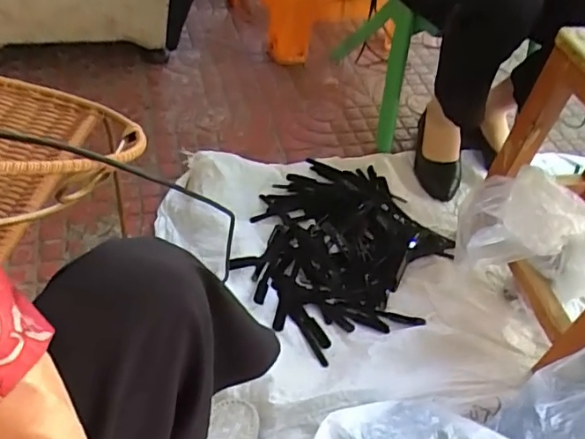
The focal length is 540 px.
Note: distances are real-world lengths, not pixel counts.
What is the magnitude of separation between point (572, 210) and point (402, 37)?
432 millimetres

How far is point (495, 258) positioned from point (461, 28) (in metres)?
0.33

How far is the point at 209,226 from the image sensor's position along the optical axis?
91.1 cm

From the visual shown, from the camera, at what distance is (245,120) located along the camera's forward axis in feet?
3.37

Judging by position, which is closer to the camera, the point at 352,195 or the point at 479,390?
the point at 479,390

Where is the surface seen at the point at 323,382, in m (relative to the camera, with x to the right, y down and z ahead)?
(0.041, 0.216, 0.712)

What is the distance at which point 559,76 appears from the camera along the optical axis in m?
0.69

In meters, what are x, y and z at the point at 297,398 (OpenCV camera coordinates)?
(0.006, 0.231, 0.694)

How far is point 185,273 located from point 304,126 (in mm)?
864

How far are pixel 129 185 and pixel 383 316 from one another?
48.6cm

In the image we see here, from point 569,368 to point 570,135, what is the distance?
702 millimetres

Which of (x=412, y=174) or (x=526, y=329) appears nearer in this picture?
(x=526, y=329)

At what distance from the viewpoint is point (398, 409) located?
1.836 feet

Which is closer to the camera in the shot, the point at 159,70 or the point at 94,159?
the point at 94,159

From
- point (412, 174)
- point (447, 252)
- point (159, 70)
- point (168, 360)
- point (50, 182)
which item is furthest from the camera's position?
point (159, 70)

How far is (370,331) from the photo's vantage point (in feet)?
2.56

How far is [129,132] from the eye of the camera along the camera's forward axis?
57.1 centimetres

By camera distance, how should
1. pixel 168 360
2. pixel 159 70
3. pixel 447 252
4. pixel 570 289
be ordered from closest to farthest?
pixel 168 360
pixel 570 289
pixel 447 252
pixel 159 70

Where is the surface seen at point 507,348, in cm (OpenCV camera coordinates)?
(31.8, 19.1, 79.7)

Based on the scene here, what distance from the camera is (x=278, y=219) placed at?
0.93m

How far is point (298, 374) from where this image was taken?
0.72 meters

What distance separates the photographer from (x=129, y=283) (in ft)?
1.07

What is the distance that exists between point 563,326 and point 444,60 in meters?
0.43
